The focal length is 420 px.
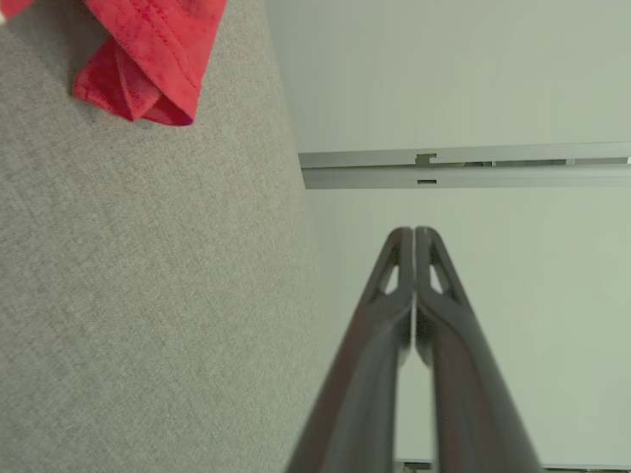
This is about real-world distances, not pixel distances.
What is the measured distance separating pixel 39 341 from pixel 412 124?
0.598 m

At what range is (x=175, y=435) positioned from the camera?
0.819 ft

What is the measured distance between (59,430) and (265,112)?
256mm

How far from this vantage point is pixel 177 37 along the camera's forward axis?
171 mm

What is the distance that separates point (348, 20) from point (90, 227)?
1.752ft

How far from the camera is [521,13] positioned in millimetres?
532

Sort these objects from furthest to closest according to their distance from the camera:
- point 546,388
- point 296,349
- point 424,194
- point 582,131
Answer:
point 546,388 → point 424,194 → point 582,131 → point 296,349

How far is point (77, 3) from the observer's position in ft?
0.616

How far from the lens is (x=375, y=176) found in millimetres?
744

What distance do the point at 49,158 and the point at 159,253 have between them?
0.236 ft

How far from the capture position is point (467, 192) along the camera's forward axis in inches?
27.90

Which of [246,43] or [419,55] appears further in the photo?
[419,55]

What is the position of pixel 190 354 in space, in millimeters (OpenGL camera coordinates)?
(-70, -68, -260)

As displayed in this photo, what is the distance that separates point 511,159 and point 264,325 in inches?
20.49

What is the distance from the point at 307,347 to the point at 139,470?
0.228 metres

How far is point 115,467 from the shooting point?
213 mm

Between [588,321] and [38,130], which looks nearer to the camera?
[38,130]

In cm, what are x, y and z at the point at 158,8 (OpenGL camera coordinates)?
(-5.6, 8.2, -15.9)

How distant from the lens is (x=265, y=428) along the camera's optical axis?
0.347 m

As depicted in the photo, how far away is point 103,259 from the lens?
8.08 inches

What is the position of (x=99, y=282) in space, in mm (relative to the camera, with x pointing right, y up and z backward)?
(-93, -20, -203)

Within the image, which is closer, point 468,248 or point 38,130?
point 38,130

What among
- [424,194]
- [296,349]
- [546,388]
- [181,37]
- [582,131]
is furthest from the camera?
[546,388]
